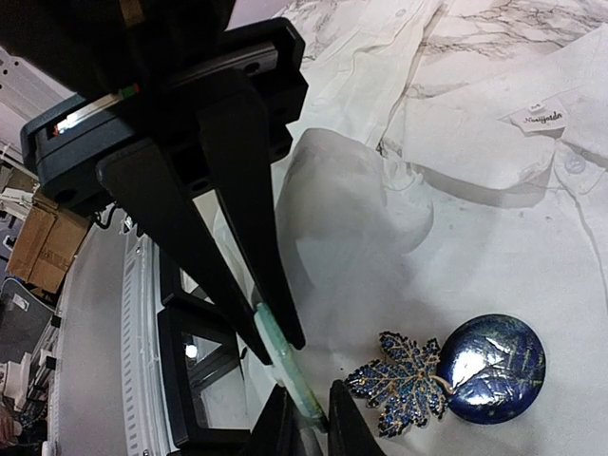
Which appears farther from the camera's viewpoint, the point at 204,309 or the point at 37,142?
the point at 204,309

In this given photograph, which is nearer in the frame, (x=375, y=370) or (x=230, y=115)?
(x=230, y=115)

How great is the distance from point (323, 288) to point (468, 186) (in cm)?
9.3

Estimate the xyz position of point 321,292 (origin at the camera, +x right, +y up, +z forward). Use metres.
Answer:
(0.006, -0.026, 0.129)

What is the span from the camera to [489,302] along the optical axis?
0.122 m

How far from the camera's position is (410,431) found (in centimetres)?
10.3

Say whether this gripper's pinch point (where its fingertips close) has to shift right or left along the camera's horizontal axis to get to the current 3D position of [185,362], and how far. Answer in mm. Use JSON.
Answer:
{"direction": "left", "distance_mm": 54}

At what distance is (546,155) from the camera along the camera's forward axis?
5.12 inches

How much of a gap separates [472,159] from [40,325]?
1738mm

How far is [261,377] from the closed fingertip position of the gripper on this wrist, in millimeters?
48

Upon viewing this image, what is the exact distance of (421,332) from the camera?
0.131 meters

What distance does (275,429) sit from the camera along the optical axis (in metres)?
0.066

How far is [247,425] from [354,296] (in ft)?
0.371

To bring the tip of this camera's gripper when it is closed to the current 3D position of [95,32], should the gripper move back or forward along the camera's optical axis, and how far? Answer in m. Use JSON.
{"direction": "back", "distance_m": 0.057}

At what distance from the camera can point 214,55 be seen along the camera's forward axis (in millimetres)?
90

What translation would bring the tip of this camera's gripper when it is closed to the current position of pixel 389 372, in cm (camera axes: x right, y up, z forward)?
(3.1, -0.4, 2.0)

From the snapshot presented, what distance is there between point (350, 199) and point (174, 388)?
0.360 feet

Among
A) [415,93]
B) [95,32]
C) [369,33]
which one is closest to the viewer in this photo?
[95,32]

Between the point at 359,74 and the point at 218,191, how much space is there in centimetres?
21.4

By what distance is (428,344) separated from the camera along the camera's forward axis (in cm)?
12.1

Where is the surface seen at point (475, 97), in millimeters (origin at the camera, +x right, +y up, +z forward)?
(108, 82, 175)

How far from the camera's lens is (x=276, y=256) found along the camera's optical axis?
0.093m

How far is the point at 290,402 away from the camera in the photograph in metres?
0.080

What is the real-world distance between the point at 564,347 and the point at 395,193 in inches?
4.30

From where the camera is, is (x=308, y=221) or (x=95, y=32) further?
(x=308, y=221)

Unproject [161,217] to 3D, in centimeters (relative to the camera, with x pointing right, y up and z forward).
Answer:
(-3.9, 0.3, 8.1)

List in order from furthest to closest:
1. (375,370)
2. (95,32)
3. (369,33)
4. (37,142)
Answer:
(369,33) → (375,370) → (37,142) → (95,32)
